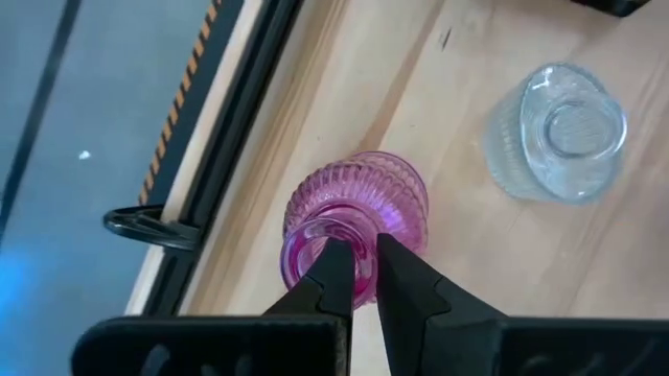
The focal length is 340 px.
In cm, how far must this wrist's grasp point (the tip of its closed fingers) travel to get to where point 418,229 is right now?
2.6

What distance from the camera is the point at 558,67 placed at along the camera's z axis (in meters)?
0.157

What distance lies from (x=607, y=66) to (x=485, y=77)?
73mm

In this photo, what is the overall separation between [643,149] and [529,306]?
0.121m

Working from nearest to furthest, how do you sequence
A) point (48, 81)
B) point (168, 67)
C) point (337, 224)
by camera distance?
point (337, 224) < point (168, 67) < point (48, 81)

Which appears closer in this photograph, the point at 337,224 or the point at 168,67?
the point at 337,224

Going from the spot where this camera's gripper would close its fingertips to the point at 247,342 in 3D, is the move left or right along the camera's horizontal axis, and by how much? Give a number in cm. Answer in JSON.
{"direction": "left", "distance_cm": 1.9}

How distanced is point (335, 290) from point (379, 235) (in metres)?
0.038

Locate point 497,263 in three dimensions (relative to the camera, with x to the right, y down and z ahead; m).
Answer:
(0.109, 0.050, 0.229)

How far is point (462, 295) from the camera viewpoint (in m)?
0.066

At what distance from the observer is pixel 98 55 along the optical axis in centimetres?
127.6

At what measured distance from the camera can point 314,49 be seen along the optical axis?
25.2 centimetres

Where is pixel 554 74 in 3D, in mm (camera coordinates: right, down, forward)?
(102, -54, 157)

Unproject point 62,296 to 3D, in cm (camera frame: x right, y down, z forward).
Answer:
(-110.0, 42.2, 134.1)

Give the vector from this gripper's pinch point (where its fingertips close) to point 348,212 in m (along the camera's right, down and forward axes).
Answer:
(-0.006, -0.012, 0.004)

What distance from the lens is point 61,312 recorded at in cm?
134.5

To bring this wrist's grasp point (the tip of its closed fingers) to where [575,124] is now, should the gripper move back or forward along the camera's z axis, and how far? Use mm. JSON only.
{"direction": "forward", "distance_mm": 46}

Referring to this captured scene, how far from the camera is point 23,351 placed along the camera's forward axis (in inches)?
54.51

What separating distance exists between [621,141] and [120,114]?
1.478 meters

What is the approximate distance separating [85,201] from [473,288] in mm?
1517

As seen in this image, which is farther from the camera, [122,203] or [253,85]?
[122,203]

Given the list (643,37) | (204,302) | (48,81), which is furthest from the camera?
(48,81)

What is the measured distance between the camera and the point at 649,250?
0.681 feet

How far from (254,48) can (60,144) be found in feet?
4.910

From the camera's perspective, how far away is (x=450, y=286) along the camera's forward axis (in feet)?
0.229

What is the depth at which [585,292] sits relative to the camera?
0.216m

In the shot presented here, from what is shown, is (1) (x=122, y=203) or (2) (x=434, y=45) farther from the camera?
(1) (x=122, y=203)
